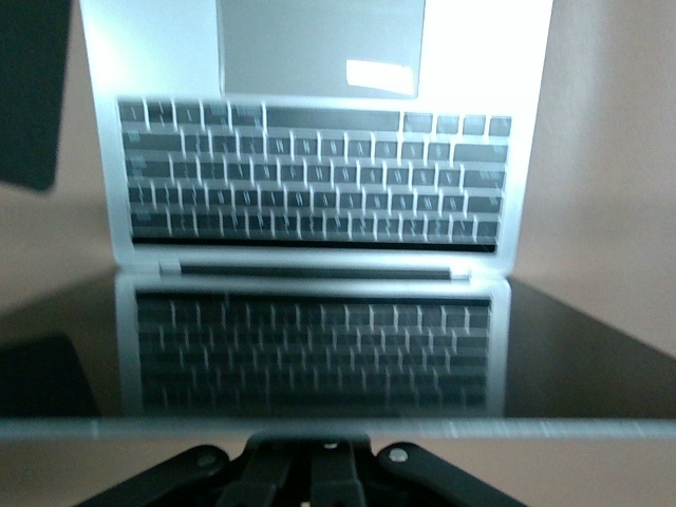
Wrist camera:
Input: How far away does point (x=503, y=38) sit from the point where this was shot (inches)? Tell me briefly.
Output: Depth: 10.8 inches.
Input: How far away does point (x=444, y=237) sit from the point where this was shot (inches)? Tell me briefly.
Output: Depth: 12.2 inches.
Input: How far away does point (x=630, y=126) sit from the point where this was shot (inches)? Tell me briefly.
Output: Depth: 11.6 inches.
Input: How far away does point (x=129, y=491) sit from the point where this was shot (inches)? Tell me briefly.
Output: Depth: 3.8 inches.
